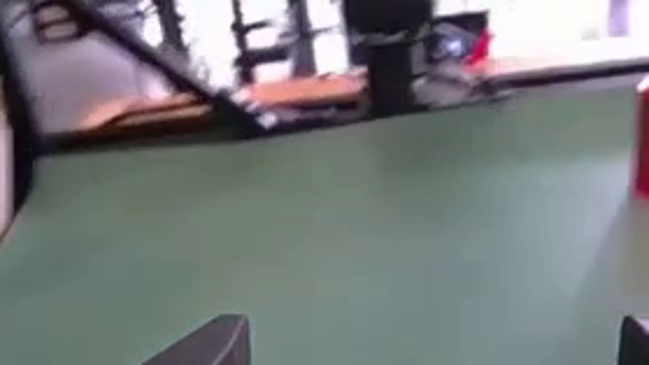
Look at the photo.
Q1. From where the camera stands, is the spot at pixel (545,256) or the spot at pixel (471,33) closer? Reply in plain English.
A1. Looks like the spot at pixel (545,256).

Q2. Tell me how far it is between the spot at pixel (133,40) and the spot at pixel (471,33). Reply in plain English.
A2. approx 0.344 m

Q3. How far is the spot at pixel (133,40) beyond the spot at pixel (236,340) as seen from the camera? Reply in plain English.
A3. by 0.654 m

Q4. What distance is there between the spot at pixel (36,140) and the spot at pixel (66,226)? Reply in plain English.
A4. Best guess: 0.156 m.

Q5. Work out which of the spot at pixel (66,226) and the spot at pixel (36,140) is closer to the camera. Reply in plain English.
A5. I'd say the spot at pixel (66,226).

